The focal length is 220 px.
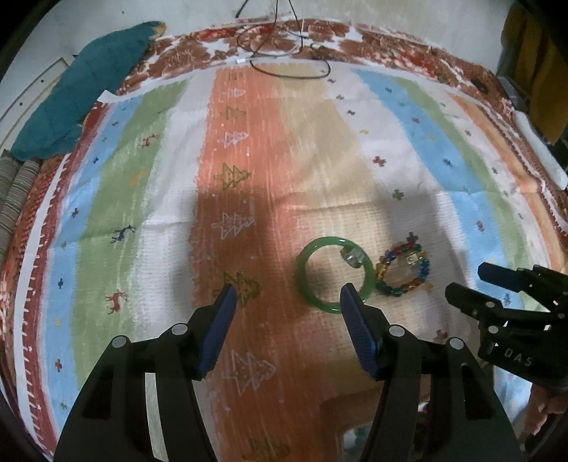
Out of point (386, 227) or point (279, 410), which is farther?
point (386, 227)

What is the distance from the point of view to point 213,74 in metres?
0.364

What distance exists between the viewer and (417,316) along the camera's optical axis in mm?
178

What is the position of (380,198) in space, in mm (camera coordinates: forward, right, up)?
(234, 106, 42)

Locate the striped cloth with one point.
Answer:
[142, 178]

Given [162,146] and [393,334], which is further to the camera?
[162,146]

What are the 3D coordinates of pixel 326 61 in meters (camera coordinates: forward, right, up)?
(0.416, 0.097, 0.435)

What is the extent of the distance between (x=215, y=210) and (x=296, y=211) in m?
0.083

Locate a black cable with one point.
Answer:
[289,75]

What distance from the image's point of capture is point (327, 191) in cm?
23.6

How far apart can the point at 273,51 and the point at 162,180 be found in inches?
18.64

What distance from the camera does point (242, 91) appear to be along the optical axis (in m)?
0.324

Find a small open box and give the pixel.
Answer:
(355, 434)

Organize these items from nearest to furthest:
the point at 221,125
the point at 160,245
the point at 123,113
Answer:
the point at 160,245 → the point at 221,125 → the point at 123,113

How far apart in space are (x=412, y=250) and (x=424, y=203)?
0.229 ft

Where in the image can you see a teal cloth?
(82, 92)

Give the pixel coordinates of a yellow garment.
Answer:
(533, 53)

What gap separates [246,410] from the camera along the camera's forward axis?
13.1 cm

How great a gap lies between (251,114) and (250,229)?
7.70 inches

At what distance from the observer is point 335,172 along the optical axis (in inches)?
9.80

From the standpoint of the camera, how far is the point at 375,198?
9.18 inches

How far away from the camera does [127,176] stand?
239mm

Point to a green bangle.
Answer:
(302, 275)
